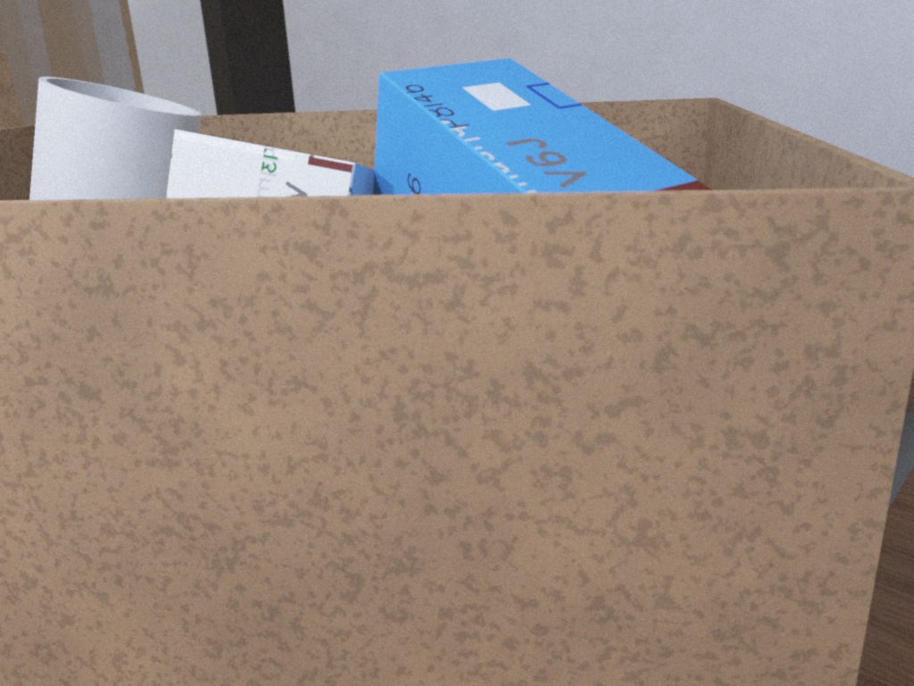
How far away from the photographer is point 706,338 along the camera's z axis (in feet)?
0.52

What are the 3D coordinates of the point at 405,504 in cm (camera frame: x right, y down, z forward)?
(-1.3, 4.0, 18.7)

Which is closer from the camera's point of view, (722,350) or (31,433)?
(722,350)

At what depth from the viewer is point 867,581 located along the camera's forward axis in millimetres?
173

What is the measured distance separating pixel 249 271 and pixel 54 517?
3.83 inches

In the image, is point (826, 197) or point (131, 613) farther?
point (131, 613)

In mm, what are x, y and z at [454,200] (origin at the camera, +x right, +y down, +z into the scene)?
(0, -30, 158)

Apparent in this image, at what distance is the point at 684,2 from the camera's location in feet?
3.07

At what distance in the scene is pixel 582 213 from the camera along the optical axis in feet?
0.51

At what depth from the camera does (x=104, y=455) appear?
0.648 feet

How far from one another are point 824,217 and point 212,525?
0.16 m

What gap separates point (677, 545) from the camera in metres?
0.18

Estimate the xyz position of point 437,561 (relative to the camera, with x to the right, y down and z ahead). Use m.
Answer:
(-0.005, 0.055, 0.191)

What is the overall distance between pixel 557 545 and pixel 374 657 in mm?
64

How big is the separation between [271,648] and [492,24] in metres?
1.10

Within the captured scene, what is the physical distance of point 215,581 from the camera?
0.21m

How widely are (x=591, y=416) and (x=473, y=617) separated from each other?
6.5 centimetres

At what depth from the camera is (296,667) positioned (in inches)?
8.36

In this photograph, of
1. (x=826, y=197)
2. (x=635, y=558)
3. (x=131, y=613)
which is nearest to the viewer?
(x=826, y=197)

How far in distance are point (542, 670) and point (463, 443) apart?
2.68 inches

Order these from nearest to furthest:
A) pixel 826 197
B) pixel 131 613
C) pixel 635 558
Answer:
pixel 826 197
pixel 635 558
pixel 131 613

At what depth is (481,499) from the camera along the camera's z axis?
182mm
